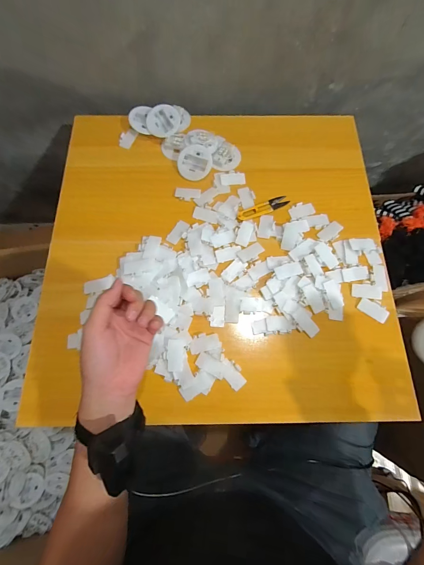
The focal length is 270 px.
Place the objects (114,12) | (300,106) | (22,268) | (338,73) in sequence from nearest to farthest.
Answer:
(114,12)
(338,73)
(300,106)
(22,268)

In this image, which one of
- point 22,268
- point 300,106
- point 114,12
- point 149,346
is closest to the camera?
point 149,346

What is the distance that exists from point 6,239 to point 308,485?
4.101ft

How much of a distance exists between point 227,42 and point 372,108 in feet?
1.202

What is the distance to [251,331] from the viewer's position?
0.436 meters

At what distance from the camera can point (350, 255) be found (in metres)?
0.472

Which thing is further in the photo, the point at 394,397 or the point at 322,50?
the point at 322,50

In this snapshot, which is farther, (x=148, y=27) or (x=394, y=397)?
(x=148, y=27)

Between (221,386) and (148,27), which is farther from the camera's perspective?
(148,27)

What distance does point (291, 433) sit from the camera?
0.439 metres

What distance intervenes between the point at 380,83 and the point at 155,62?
1.551ft

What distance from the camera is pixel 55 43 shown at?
1.690ft

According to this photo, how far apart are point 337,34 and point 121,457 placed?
715 millimetres

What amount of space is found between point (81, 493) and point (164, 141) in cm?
57.0

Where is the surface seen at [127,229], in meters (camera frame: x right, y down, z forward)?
(-0.158, -0.099, 0.499)

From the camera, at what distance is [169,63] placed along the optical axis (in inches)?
21.18

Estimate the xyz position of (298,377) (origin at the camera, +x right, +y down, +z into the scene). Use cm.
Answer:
(13.4, 14.8, 41.5)

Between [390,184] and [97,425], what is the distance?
43.29 inches

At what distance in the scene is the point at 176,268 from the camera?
1.511ft

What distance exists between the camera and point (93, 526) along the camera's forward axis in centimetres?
28.1

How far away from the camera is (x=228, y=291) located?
0.454m

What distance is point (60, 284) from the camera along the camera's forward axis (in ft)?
1.507

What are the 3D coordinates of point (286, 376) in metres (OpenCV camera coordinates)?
(0.116, 0.146, 0.415)
